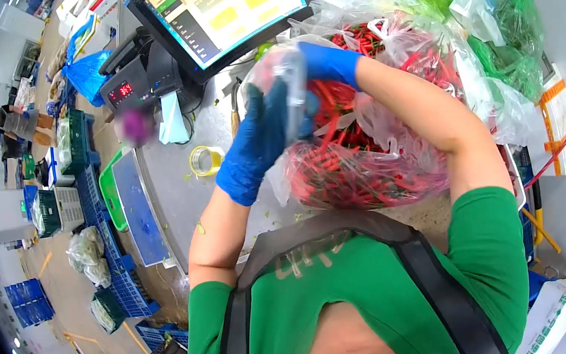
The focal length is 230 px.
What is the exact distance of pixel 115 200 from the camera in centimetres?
144.0

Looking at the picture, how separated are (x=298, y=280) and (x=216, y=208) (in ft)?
0.494

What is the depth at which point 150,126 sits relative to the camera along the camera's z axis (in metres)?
0.736

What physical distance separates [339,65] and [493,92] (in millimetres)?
644

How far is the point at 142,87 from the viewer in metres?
0.613

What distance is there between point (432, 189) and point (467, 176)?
0.202 metres

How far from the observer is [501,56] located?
1.402 ft

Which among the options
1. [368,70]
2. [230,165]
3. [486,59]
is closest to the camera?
[368,70]

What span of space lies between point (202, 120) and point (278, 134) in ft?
1.674

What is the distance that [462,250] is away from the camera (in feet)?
0.560

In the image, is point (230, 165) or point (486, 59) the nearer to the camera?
point (230, 165)

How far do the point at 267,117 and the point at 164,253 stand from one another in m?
1.065

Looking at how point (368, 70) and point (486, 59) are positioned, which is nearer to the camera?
point (368, 70)

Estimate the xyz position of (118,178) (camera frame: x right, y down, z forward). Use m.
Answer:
(-0.920, 0.033, 1.037)

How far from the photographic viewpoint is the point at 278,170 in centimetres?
59.5

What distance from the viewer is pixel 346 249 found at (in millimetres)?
265

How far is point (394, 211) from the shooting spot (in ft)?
4.536

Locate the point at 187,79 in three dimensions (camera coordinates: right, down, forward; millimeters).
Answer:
(-286, -274, 587)

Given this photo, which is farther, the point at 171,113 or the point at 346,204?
the point at 171,113

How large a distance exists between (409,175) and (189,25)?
0.598 metres

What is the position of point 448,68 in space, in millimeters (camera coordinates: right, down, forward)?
(363, -235, 366)

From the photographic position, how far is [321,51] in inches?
10.52

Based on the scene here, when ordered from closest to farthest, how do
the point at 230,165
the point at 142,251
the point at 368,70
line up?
the point at 368,70 → the point at 230,165 → the point at 142,251
